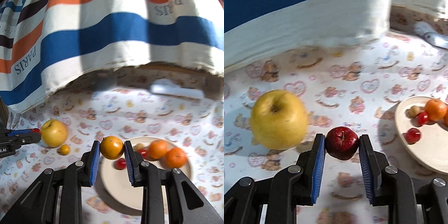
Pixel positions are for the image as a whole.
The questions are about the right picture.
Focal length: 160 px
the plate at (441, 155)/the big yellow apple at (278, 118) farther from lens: plate
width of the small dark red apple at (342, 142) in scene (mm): 26
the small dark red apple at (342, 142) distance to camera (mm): 114
